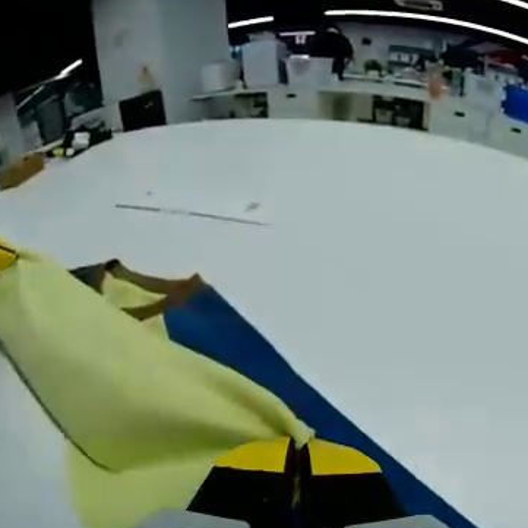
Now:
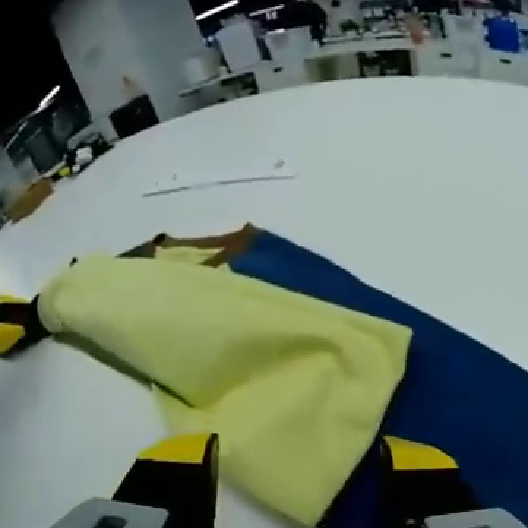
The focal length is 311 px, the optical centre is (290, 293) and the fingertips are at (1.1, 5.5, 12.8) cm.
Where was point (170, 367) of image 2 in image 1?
[78, 421]
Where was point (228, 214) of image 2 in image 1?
[185, 253]
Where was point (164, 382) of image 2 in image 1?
[71, 435]
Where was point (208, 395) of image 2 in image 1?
[111, 466]
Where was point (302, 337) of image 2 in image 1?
[206, 424]
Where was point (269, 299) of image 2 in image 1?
[187, 371]
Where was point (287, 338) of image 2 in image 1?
[192, 423]
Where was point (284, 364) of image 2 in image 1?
[182, 451]
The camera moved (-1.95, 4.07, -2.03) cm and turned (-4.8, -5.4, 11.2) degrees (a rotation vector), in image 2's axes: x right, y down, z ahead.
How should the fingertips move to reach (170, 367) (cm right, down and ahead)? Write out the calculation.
In image 1: (78, 421)
Lens distortion: too large to triangulate
Estimated depth ≈ 18.2 cm
Right of the camera ≈ -7.6 cm
Down from the camera ≈ 4.7 cm
From the fingertips = (right, down, depth) - fingertips = (-7.6, 4.7, 18.2) - (1.1, 5.5, 12.8) = (-8.7, -0.8, 5.4) cm
Is that point where the fingertips would close? no
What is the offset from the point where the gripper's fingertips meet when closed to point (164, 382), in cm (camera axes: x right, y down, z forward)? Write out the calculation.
In image 1: (71, 435)
Lens distortion: too large to triangulate
Estimated depth ≈ 18.3 cm
Right of the camera ≈ -8.1 cm
Down from the camera ≈ 5.8 cm
From the fingertips = (right, down, depth) - fingertips = (-8.1, 5.8, 18.3) - (1.1, 5.5, 12.8) = (-9.2, 0.3, 5.5) cm
Is that point where the fingertips would close? no
